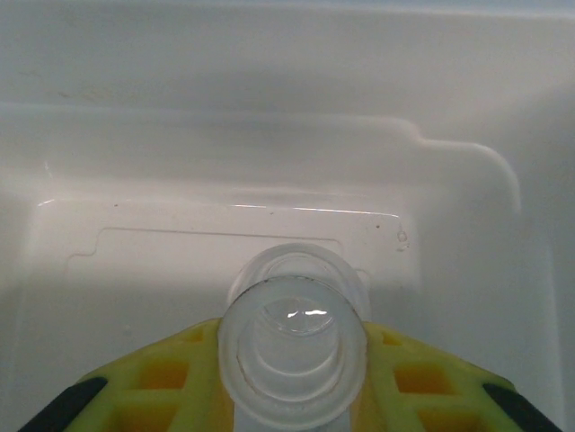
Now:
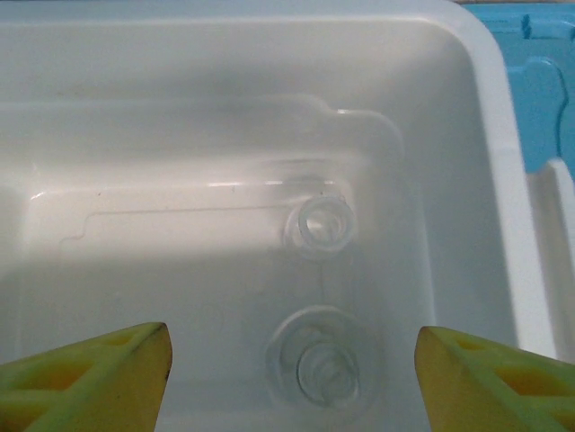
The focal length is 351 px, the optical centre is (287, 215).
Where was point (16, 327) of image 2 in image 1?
[9, 355]
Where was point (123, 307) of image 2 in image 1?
[133, 343]
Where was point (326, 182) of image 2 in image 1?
[386, 214]
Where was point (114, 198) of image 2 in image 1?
[133, 212]
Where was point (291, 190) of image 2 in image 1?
[342, 220]
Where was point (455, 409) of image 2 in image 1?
on the gripper
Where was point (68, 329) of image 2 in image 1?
[68, 364]
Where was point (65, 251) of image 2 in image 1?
[72, 270]
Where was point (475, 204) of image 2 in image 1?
out of view
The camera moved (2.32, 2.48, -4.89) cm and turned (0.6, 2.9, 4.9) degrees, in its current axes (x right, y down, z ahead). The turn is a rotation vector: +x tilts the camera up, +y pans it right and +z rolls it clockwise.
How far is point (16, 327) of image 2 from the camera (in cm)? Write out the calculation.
In image 1: (9, 355)
Lens distortion: small
Without the rotation = (9, 355) rotated by (-0.6, -2.9, -4.9) degrees = (-9, 390)
Disparity in y = 390 - 327 = 63 px
Pixels from centre = 390 - 215 = 175 px
Depth = (focal length × move down - pixels from centre × move ahead) / disparity = (351 × 2.48 - 175 × (-4.89)) / 63 = (870.48 - (-855.75)) / 63 = 1726.23 / 63 = 27.4 cm
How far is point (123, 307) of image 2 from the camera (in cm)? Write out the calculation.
In image 1: (133, 343)
Lens distortion: small
Without the rotation = (133, 343) rotated by (-0.6, -2.9, -4.9) degrees = (123, 364)
Disparity in y = 364 - 307 = 57 px
Pixels from centre = 364 - 215 = 149 px
Depth = (focal length × move down - pixels from centre × move ahead) / disparity = (351 × 2.48 - 149 × (-4.89)) / 57 = (870.48 - (-728.61)) / 57 = 1599.09 / 57 = 28.1 cm
